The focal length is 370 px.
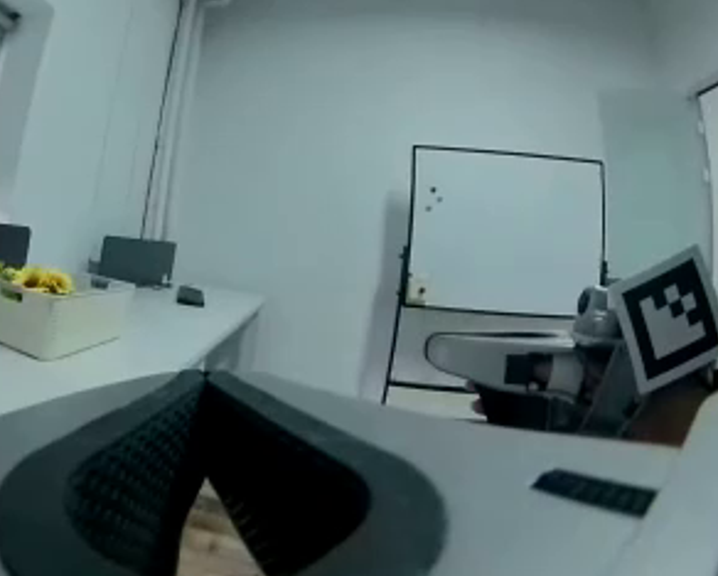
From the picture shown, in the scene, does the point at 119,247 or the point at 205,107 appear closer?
the point at 119,247

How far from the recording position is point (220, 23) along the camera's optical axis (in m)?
2.01

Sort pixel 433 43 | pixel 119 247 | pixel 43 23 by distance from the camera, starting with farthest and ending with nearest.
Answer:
1. pixel 433 43
2. pixel 119 247
3. pixel 43 23

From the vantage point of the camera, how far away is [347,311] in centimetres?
238.6

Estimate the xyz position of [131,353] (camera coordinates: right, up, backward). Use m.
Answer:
(-0.507, -0.178, -0.769)

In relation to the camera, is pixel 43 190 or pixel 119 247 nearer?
pixel 43 190

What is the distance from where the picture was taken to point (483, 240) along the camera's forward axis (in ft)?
7.12

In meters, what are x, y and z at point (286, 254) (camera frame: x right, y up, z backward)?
(-0.429, 0.195, -2.270)

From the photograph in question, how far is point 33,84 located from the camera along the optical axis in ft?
2.31

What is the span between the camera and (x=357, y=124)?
2276 mm

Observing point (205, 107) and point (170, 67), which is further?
point (205, 107)

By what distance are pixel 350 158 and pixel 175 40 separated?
1.33 metres

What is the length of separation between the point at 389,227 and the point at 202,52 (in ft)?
5.58

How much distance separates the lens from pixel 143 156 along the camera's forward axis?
64.04 inches

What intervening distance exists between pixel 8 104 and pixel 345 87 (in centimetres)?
199.3

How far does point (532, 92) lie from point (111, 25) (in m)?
2.69

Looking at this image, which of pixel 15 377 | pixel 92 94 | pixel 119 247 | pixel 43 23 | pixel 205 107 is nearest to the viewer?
pixel 15 377

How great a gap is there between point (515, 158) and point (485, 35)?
1031 millimetres

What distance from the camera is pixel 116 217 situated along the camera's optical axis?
145.1cm

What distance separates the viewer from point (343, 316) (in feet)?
7.81

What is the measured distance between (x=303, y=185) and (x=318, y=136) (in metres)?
0.33

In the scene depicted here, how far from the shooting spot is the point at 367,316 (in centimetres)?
241.3

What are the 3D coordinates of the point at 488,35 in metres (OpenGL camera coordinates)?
(1.054, 1.676, -2.409)
